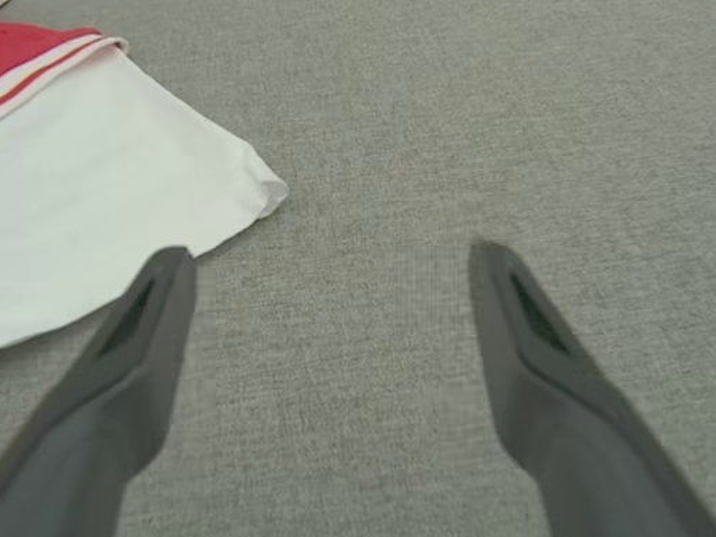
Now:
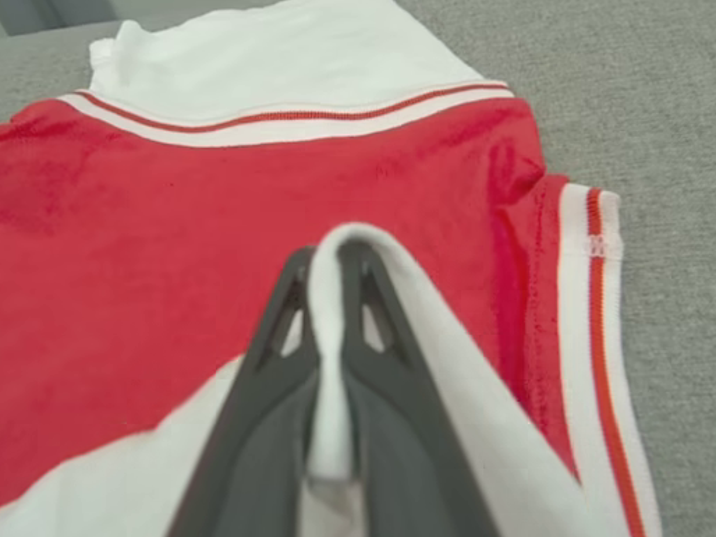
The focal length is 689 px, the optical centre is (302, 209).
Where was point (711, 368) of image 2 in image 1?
[517, 17]
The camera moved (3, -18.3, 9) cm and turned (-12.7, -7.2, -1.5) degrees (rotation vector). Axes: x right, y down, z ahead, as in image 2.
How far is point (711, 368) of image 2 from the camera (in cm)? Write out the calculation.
Match in image 1: (517, 17)
Lens distortion: small
Corrected for the turn = (517, 17) rotated by (12.7, 7.2, 1.5) degrees = (651, -169)
Parallax in y = -169 - 368 = -537 px
Pixels from centre = -169 - 209 = -378 px
Depth = (focal length * move down - pixels from centre * move ahead) / parallax = (689 * (-18.3) - (-378) * 9) / (-537) = (-12608.7 - (-3402)) / (-537) = -9206.7 / (-537) = 17.1 cm
